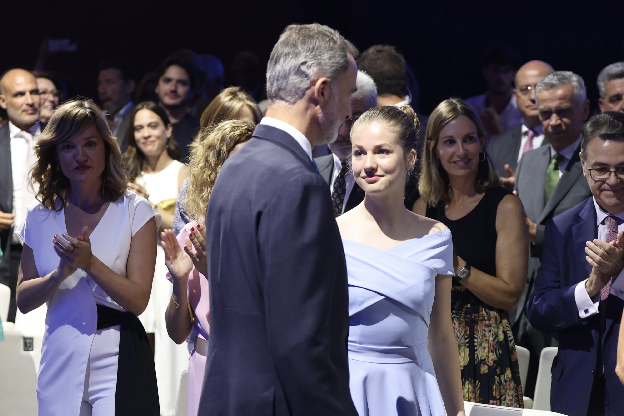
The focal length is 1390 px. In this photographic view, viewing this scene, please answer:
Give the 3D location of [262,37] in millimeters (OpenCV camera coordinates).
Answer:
(-525, -1829, 14945)

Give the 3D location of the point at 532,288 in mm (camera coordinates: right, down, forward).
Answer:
(1203, 439, 7609)

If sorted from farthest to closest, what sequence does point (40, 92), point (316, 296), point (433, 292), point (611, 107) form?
point (40, 92) → point (611, 107) → point (433, 292) → point (316, 296)

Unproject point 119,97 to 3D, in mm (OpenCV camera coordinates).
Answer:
(-1694, -968, 12250)

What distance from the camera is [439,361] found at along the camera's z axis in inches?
171

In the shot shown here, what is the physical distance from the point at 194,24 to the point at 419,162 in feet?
28.1

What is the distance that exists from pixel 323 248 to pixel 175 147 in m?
6.61

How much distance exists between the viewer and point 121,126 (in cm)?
1098

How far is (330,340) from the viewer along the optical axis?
288 centimetres

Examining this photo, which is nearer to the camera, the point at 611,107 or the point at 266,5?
the point at 611,107

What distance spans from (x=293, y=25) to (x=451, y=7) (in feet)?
30.7

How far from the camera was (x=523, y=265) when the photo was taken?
5805 mm

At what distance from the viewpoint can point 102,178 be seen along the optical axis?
5437mm

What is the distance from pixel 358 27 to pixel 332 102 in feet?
33.2

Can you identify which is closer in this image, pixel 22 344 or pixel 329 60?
pixel 329 60

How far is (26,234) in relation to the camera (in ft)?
17.3

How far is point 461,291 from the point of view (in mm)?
5863

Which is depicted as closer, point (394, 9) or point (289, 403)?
point (289, 403)

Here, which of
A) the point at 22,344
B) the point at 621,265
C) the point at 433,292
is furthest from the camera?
the point at 22,344

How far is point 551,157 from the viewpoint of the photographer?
8.39 metres

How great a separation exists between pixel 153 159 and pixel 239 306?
20.8 ft

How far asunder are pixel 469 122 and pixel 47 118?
5360 mm

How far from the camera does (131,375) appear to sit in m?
5.03
